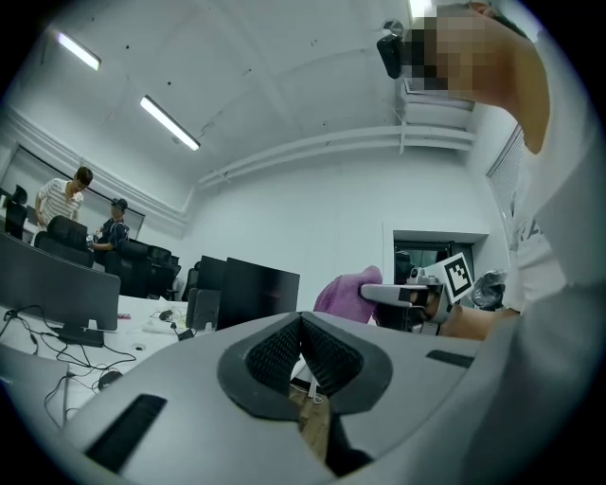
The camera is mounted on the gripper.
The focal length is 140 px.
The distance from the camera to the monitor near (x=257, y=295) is 28.9in.
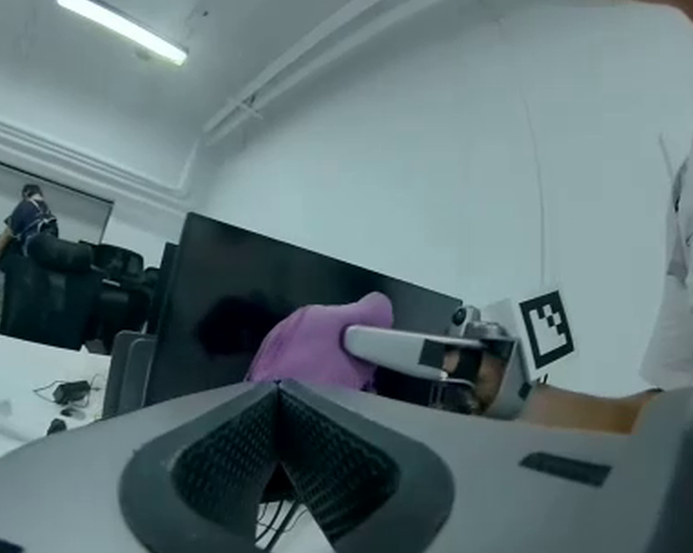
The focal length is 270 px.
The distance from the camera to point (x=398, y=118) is 59.6in.
